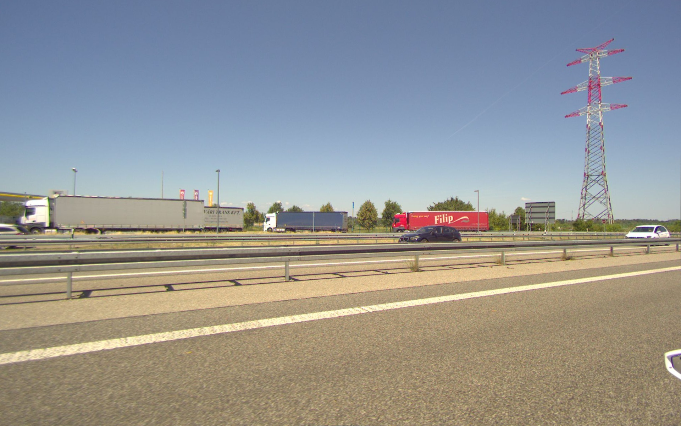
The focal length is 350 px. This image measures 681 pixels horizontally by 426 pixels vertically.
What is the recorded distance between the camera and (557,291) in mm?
7089

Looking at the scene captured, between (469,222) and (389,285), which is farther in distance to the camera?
(469,222)

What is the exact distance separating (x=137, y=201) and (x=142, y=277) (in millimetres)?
34109

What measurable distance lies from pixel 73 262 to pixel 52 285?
164 cm

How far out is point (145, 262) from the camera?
628cm

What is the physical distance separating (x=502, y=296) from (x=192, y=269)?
24.6 feet

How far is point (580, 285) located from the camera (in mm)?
7676

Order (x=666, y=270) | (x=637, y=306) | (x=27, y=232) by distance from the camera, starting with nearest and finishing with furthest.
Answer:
(x=637, y=306) → (x=666, y=270) → (x=27, y=232)

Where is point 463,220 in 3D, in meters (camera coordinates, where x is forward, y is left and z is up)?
(61.33, -21.22, -0.77)

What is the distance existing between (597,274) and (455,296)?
585 cm

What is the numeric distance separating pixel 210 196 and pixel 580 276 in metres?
73.0

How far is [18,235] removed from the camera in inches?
818

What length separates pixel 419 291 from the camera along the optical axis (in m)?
6.82

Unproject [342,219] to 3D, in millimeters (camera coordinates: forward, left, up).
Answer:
(63792, 160, -619)

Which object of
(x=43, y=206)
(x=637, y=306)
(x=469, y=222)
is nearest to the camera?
(x=637, y=306)

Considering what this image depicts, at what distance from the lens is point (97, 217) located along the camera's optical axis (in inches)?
1404

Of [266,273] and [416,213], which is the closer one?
[266,273]

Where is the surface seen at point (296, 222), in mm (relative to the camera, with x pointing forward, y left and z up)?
(66343, 8906, -1177)

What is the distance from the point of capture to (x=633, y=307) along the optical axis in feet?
19.7

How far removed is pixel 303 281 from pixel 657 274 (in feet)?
32.3

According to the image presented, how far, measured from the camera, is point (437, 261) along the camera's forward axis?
11878 millimetres

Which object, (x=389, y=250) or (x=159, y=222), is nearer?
(x=389, y=250)

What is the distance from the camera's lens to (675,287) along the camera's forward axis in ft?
26.3
